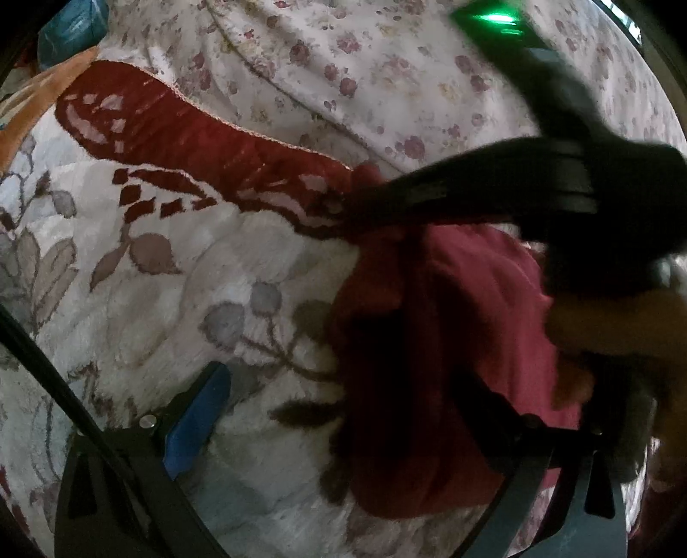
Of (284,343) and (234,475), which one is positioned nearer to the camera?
(234,475)

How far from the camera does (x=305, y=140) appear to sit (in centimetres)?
25.4

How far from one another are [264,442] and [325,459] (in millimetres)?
27

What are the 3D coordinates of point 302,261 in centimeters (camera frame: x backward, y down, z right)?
(-15.8, -1.6, -2.3)

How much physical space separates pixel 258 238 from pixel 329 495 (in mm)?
137

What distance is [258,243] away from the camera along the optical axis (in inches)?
5.71

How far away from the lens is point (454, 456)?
7.7 cm

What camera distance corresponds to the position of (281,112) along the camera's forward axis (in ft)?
0.769

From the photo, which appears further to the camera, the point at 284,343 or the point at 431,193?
the point at 284,343

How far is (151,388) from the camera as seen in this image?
0.085 meters

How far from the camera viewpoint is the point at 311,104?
0.745ft

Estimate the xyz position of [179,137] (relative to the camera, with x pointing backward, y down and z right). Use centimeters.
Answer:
(-20.0, -15.4, -16.4)

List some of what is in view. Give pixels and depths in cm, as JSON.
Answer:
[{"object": "plush blanket", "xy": [150, 258], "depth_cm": 13.8}, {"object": "maroon garment", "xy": [451, 344], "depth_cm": 10.4}]

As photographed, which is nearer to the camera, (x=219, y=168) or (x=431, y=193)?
(x=431, y=193)

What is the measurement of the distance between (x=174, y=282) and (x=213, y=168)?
0.137 m

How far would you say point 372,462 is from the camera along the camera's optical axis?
0.087 meters

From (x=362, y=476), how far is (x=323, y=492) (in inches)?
0.71

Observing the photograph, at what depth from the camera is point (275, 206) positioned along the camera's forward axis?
0.168 m
